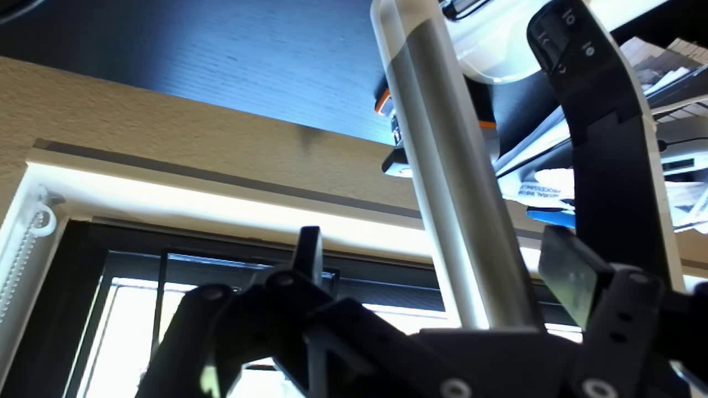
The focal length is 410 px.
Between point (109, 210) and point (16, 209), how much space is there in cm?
11.0

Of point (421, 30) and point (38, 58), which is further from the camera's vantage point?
point (38, 58)

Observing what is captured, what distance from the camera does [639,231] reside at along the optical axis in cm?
20.8

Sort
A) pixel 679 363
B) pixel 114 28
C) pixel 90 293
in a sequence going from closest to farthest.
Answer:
pixel 679 363 < pixel 114 28 < pixel 90 293

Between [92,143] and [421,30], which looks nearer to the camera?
[421,30]

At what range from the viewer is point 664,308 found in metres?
0.11

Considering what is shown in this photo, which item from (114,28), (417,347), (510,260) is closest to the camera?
(417,347)

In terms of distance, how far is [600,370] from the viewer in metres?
0.07

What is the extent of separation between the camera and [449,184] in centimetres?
16.0

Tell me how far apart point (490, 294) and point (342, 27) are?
0.834ft

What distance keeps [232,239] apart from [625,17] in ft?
1.71

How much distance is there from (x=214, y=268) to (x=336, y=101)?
316 millimetres

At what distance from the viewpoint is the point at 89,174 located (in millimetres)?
461

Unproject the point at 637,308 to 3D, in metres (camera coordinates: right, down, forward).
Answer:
(0.066, 0.026, 0.096)

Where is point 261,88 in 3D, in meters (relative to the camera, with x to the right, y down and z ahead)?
(-0.092, -0.108, 0.392)

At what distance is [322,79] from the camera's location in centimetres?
37.8

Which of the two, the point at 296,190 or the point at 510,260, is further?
the point at 296,190

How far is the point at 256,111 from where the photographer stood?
0.42 metres

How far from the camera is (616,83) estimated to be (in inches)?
9.64

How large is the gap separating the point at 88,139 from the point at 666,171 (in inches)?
23.74

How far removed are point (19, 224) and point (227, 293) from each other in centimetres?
46.5

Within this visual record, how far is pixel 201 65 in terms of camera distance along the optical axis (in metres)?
0.36

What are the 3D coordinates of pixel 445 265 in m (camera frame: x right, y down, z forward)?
(0.036, 0.026, 0.164)
